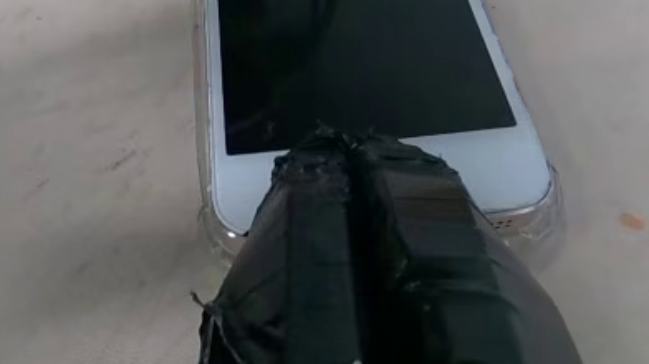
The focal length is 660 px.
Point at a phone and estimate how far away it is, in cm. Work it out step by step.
Location: (393, 15)
Endpoints: (195, 38), (491, 28)
Span in pixels = sqrt((491 - 195)^2 + (38 - 28)^2) = 296 px
Real span ≈ 5.8 cm
Distance = focal length * real span / span in pixels = 660 * 5.8 / 296 = 12.9 cm
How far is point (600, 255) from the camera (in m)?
0.102
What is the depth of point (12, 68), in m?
0.133
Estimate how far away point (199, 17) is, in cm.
13.6
